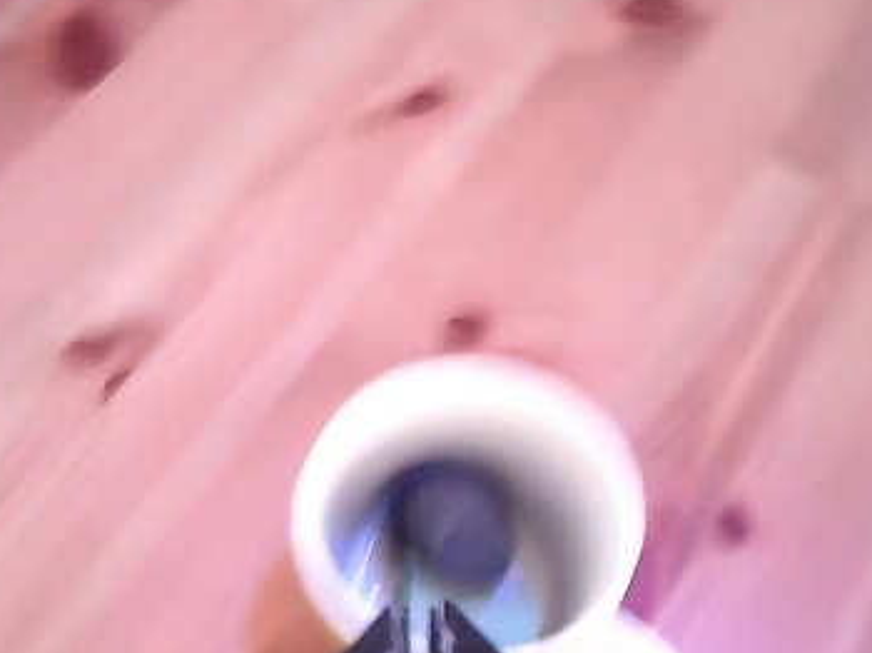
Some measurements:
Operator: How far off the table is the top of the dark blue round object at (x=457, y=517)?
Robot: 4.3 cm
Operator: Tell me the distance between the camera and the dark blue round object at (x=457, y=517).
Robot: 31.1 cm
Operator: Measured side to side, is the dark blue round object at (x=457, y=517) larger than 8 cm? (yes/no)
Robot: no
